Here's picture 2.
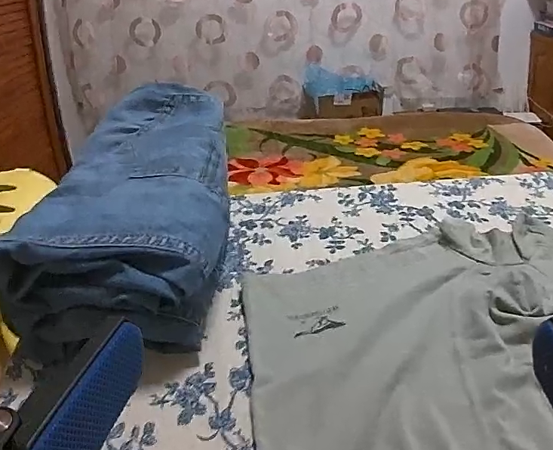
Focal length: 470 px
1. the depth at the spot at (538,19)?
1.92 m.
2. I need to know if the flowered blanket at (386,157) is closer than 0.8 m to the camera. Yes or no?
No.
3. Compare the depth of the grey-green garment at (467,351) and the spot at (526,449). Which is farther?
The grey-green garment at (467,351).
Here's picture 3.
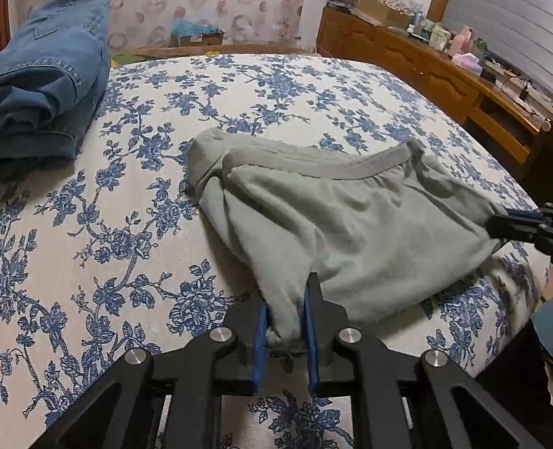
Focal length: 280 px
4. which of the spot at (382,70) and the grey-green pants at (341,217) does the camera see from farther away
The spot at (382,70).
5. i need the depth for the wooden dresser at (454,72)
1.06 m.
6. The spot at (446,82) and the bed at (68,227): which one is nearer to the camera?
The bed at (68,227).
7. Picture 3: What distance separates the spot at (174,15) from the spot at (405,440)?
2.19 m.
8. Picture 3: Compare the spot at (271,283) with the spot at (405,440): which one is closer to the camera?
The spot at (405,440).
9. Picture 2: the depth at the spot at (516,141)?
1.34 m.
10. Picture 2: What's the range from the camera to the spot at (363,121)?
1.53 m.
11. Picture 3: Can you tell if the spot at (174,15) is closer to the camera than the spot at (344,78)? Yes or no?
No.
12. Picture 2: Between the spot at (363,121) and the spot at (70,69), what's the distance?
1.55 m.
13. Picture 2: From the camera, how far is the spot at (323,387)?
0.30 m.
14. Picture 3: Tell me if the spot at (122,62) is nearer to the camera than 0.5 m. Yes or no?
No.
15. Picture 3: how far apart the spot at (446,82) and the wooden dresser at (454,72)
0.08 m.
